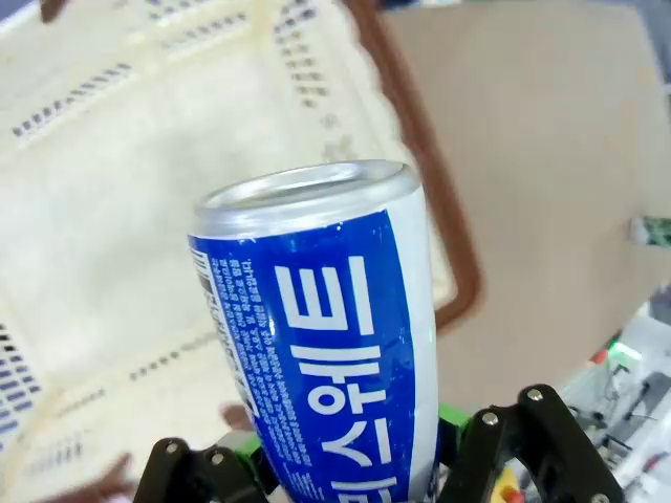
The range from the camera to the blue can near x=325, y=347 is 9.1 cm.
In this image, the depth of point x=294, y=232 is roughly 8.2 cm.
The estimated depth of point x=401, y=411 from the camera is 9.9 cm.
